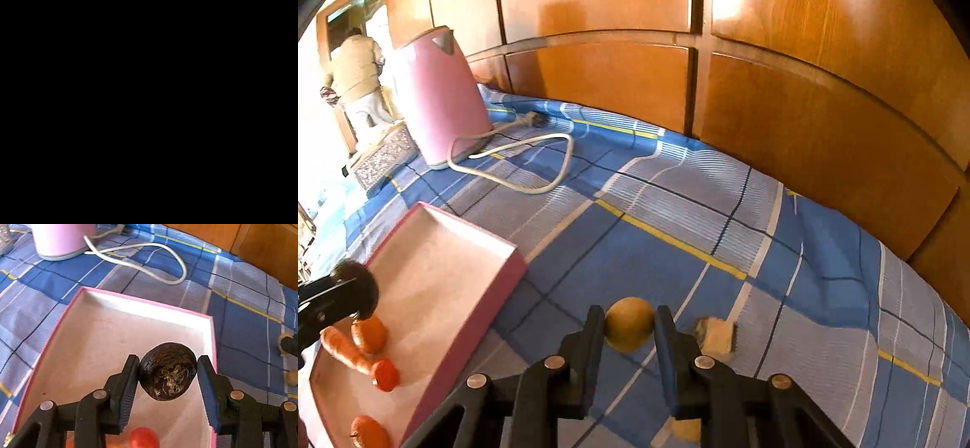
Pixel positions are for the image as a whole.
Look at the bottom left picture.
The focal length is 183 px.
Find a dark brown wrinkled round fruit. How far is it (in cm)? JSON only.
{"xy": [168, 373], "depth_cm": 10.8}
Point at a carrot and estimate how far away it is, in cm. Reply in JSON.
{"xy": [112, 447], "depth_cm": 12.6}
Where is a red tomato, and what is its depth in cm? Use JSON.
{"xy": [143, 442], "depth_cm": 13.2}
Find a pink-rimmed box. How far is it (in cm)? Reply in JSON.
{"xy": [145, 302], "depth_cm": 24.2}
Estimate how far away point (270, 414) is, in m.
0.066
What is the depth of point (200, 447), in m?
0.154
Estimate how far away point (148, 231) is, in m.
0.429
